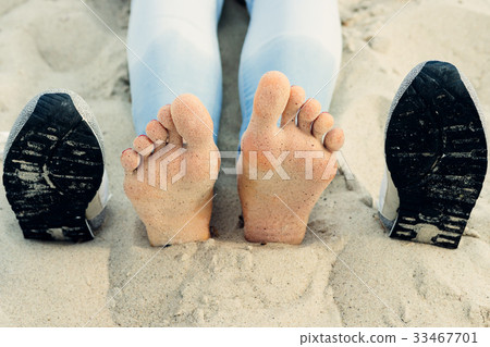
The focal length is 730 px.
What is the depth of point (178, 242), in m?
0.799
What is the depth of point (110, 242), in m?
0.821
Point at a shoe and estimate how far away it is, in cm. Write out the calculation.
Position in the image: (433, 157)
Edge pixels: (425, 242), (442, 63)
Apparent size = sqrt((442 - 425)^2 + (242 - 63)^2) = 180 px
True size: about 18.0 cm
Distance = focal length * true size / apparent size = 730 * 18.0 / 180 = 73.0 cm
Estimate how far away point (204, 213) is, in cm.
79.2
